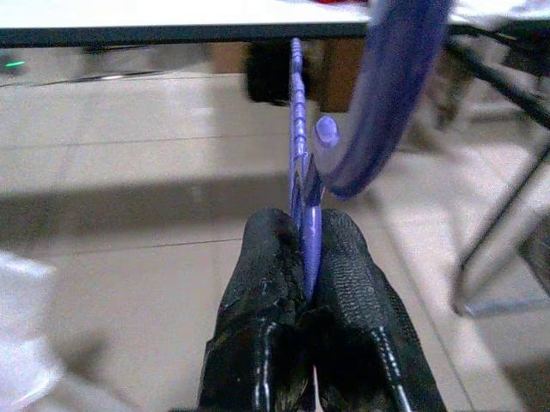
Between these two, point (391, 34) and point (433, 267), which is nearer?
point (391, 34)

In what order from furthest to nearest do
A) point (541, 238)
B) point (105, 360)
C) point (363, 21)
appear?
point (105, 360)
point (541, 238)
point (363, 21)

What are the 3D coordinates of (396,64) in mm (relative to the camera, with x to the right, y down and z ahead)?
(21, -24, 61)

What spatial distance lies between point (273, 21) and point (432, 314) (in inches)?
32.08

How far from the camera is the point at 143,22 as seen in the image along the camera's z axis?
0.396 m

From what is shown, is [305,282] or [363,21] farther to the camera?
[363,21]

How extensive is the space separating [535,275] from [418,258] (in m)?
0.395

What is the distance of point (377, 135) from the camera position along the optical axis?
0.062 meters

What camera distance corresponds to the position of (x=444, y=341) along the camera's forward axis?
2.800ft

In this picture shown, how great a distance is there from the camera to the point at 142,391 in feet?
2.525

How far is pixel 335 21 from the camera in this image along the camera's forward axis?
1.362 feet

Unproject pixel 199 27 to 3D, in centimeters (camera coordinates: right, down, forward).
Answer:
(-8.7, -20.1, 40.0)

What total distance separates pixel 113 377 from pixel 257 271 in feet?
2.964

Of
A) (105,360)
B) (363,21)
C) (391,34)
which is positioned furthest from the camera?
(105,360)

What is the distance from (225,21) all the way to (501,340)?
0.944 m

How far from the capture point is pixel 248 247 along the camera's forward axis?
0.073m

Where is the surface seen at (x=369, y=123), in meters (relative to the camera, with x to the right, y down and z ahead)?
(0.017, -0.014, 0.062)

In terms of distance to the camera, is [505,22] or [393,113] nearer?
[393,113]

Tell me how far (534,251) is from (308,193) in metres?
0.718

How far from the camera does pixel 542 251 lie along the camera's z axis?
0.603 metres

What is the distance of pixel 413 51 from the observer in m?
0.060

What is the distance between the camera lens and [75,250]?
3.353ft

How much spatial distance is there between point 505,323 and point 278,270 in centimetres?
104.9
